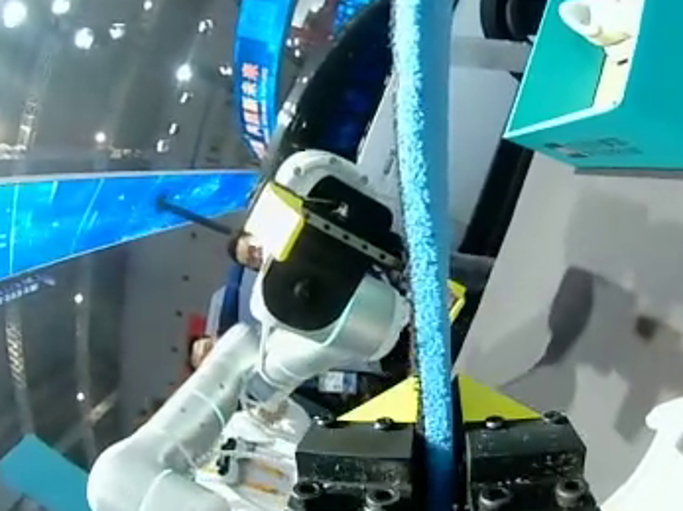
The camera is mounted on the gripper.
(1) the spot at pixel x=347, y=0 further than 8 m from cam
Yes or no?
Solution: No.
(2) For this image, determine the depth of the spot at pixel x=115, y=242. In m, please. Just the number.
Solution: 6.037
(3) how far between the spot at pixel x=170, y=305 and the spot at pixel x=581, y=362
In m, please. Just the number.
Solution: 6.942
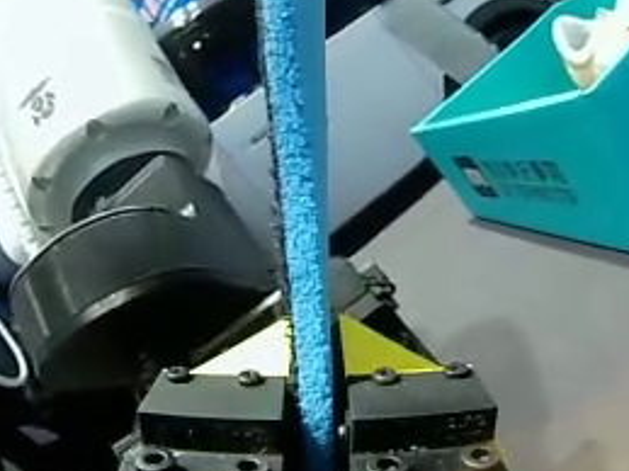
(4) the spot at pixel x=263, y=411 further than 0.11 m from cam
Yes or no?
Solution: No.
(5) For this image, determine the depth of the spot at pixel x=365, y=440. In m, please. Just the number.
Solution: 0.081
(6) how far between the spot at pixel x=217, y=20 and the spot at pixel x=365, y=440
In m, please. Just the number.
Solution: 2.724
